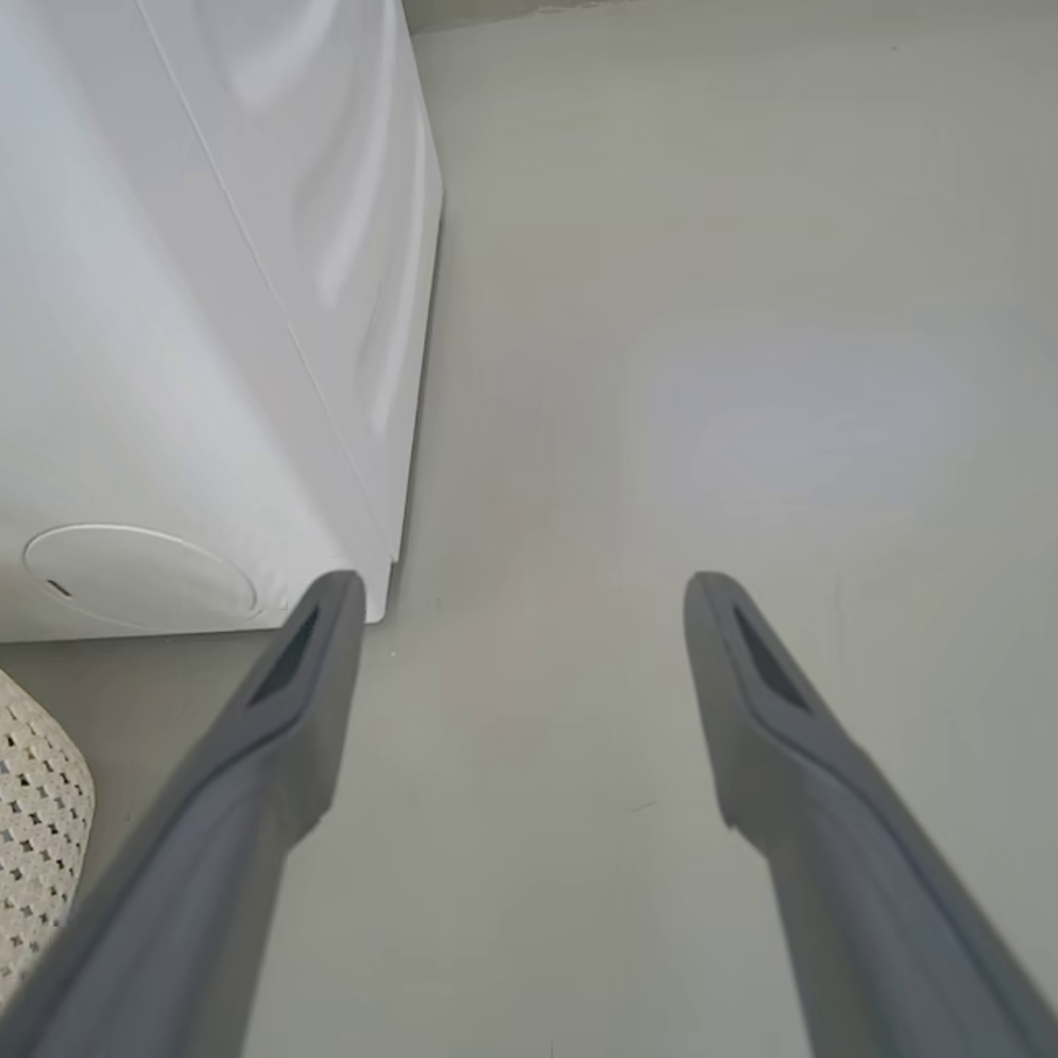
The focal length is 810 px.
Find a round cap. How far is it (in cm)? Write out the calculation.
Pixel: (137, 576)
Opposite edges: (23, 555), (255, 602)
Size in the image = √((255 − 23)² + (602 − 555)²) = 237 px
True size ≈ 10.8 cm
Distance from the camera = focal length × true size / size in the image = 810 × 10.8 / 237 = 36.9 cm
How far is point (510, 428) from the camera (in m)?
0.523
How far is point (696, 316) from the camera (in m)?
0.562
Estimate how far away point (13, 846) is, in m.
0.331
